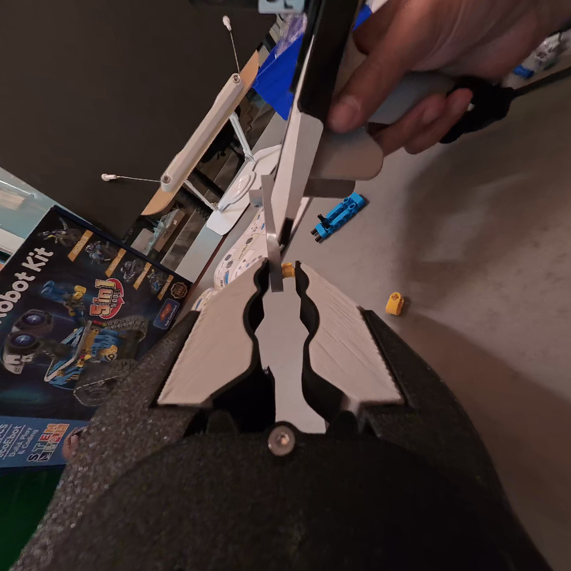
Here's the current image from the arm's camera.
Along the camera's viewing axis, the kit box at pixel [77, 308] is 0.34 meters out.
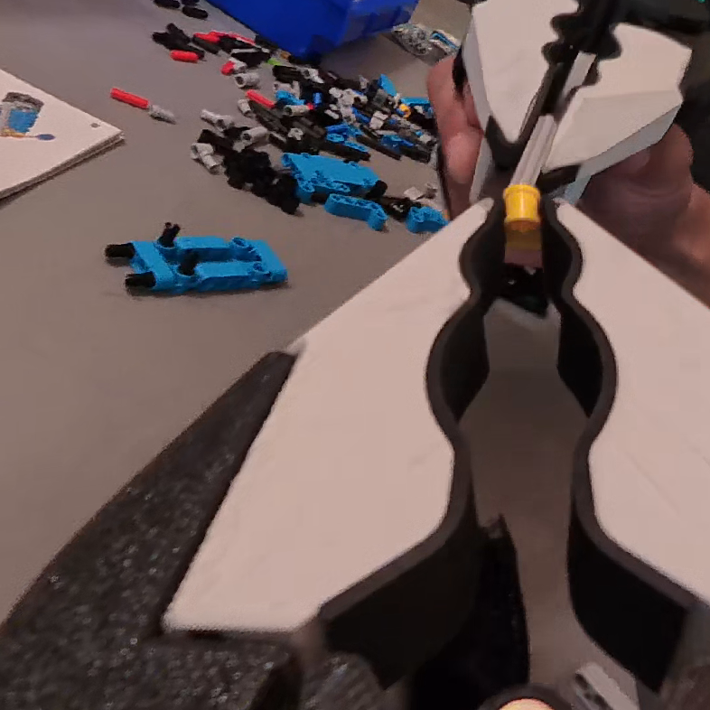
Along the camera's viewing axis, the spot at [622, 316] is 0.09 meters out.
